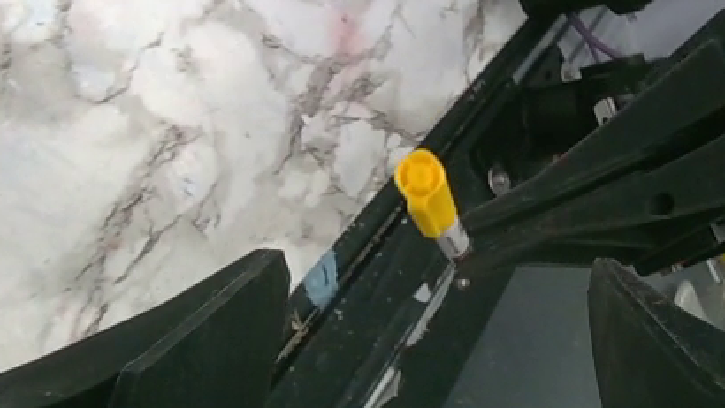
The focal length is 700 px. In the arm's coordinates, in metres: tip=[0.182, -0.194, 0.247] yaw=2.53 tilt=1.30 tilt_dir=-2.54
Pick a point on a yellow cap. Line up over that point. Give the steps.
Yellow cap: at (421, 175)
Spot straight below the gripper: (7, 318)
Gap right in the picture ≈ 0.011 m
Gap up in the picture ≈ 0.026 m
Picture right, in the arm's axes = (cos(yaw), sin(yaw)) = (cos(2.53), sin(2.53)) = (-0.819, 0.574)
Picture up, in the arm's axes = (-sin(yaw), cos(yaw)) = (-0.574, -0.819)
Move = gap right * picture right + gap up * picture up = 0.011 * (-0.819, 0.574) + 0.026 * (-0.574, -0.819) = (-0.024, -0.015) m
New position = tip + move = (0.182, -0.194) + (-0.024, -0.015) = (0.158, -0.209) m
Distance to move = sqrt((-0.024)^2 + (-0.015)^2) = 0.028 m
Lined up already (within 0.02 m)? 0.028 >= 0.02, so no
